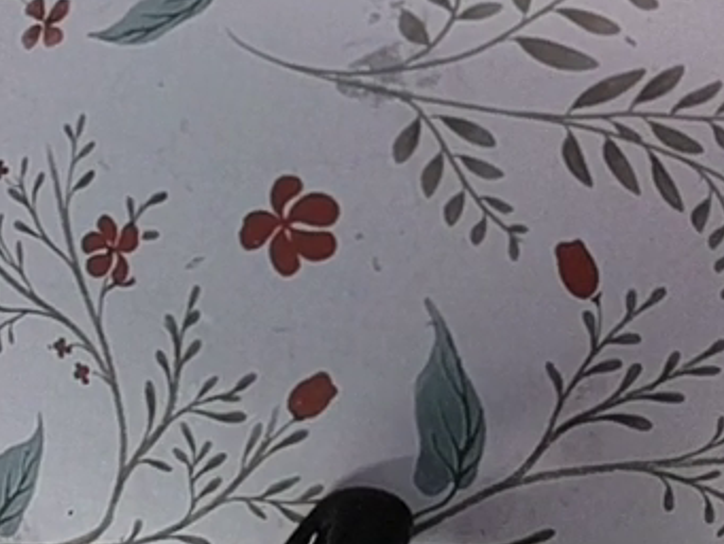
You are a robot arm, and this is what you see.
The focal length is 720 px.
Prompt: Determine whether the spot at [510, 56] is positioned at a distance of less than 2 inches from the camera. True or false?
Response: False.

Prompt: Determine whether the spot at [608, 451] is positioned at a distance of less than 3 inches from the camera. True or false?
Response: False.

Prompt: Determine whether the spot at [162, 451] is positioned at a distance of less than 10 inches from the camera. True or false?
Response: True.

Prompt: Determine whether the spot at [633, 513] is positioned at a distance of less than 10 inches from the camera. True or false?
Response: True.

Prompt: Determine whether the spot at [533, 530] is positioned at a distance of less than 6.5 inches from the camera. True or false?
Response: True.

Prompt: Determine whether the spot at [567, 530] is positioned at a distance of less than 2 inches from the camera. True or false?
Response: False.

